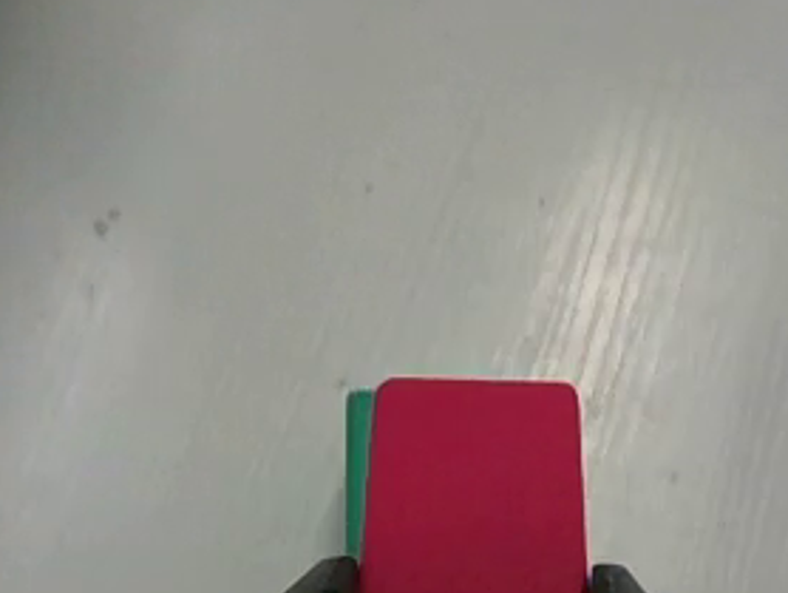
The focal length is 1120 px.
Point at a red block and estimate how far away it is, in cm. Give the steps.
Pixel: (474, 497)
Opposite edges: (364, 568), (585, 568)
Size in the image = 585 - 364 = 221 px
Actual size ≈ 2.8 cm
Distance from the camera = focal length · actual size / size in the image = 1120 · 2.8 / 221 = 14.2 cm
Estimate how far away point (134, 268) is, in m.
0.319
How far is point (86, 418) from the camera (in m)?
0.312
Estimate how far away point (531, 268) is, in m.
0.326
